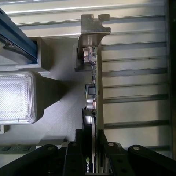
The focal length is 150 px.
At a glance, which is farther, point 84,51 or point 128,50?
point 128,50

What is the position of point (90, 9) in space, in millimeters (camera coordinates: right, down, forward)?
(4, -116, 216)

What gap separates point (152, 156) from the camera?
96 millimetres

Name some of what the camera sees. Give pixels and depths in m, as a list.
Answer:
- gpu (94, 91): 0.143 m

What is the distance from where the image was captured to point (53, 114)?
210mm

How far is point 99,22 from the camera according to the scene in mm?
114

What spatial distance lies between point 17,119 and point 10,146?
0.168m

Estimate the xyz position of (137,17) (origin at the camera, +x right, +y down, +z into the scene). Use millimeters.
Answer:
(72, -104, 217)

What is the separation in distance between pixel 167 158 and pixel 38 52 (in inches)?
6.32

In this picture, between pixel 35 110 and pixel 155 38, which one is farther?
pixel 155 38

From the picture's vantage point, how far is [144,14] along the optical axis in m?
0.218

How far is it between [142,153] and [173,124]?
13.2 centimetres

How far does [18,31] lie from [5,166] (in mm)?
106

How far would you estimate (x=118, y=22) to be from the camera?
217 millimetres

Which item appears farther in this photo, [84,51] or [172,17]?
[172,17]

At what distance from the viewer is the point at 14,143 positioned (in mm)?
209

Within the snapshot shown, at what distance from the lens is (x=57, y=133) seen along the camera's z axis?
21.1 cm

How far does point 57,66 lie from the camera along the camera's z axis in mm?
209
